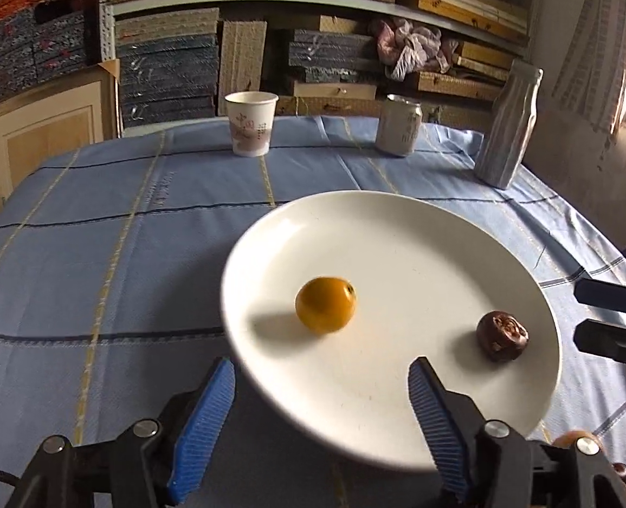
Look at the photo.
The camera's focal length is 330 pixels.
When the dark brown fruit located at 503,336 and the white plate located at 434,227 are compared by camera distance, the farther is the white plate.
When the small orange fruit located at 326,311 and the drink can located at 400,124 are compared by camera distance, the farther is the drink can.
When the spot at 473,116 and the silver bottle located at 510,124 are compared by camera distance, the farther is the spot at 473,116.
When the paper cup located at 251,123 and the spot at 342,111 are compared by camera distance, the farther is the spot at 342,111.
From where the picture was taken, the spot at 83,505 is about 4.7 centimetres away.
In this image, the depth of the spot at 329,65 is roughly 117.3 centimetres.
